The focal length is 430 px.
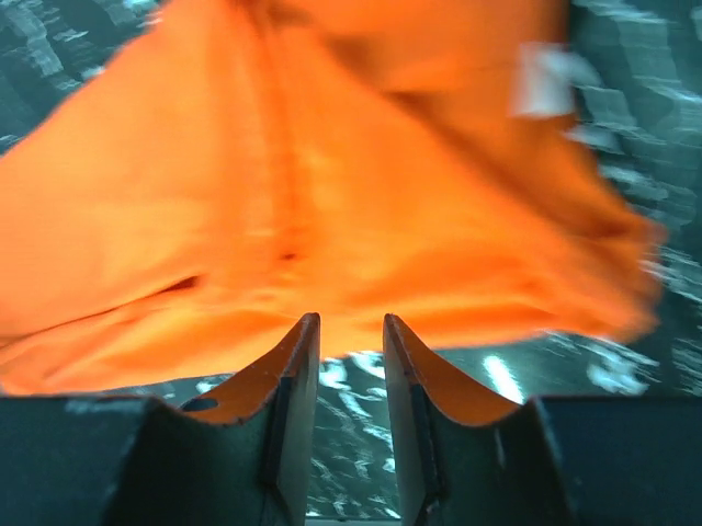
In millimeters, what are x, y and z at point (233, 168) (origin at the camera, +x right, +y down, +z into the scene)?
(-63, -52, 222)

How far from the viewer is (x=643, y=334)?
0.216 metres

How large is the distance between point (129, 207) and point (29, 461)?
272 mm

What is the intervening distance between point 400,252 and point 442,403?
13.8 centimetres

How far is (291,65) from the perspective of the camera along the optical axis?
18.3 centimetres

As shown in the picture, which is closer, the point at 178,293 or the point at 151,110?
the point at 151,110

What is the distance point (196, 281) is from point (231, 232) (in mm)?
51

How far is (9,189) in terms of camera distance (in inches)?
11.90

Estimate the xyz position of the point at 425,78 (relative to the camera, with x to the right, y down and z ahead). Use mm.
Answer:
(27, -74, 168)

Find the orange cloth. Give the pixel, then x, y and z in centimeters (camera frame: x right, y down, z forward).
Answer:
[275, 186], at (-4.0, -4.1, 21.7)

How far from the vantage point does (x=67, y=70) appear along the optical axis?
23.6cm

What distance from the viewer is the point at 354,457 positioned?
0.363 m

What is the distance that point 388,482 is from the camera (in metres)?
0.369

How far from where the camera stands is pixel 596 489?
0.098ft

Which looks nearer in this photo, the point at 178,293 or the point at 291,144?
the point at 291,144

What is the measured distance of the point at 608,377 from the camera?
0.237m

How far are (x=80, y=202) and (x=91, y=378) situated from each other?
19.7 centimetres

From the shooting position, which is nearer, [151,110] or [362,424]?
[151,110]
